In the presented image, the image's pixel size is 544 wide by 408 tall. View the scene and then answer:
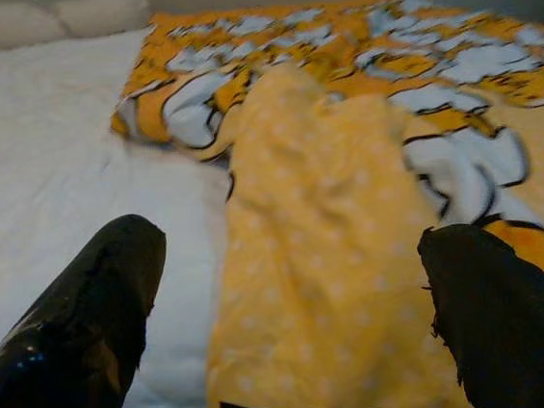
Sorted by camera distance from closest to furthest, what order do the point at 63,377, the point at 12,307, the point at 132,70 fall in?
1. the point at 63,377
2. the point at 12,307
3. the point at 132,70

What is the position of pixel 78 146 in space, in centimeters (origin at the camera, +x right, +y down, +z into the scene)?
(-27.9, -8.3, 55.6)

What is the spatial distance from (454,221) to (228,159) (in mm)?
262

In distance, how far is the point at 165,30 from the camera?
109.6cm

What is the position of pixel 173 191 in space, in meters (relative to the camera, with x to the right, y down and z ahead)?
(-0.112, -0.015, 0.441)

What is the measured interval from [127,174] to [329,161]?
0.272 m

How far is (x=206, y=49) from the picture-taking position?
888 mm

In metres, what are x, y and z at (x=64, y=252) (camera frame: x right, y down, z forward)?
(-0.202, 0.047, 0.376)

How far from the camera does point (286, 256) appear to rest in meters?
0.312

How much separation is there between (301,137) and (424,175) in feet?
0.366

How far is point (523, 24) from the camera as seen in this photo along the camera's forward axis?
837 millimetres

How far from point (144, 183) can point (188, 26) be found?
2.652 feet

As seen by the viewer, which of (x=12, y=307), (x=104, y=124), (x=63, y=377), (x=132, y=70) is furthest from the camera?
(x=132, y=70)

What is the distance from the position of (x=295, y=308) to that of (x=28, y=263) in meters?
0.264

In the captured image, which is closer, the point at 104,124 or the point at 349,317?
the point at 349,317

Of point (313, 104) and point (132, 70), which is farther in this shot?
point (132, 70)

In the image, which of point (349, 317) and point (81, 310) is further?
point (349, 317)

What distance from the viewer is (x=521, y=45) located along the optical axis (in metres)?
0.724

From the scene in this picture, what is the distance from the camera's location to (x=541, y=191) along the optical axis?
0.386m

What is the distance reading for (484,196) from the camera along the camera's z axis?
1.024 feet

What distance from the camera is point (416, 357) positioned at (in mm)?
267

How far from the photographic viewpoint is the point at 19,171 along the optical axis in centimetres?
51.4

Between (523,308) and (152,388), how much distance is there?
311 mm
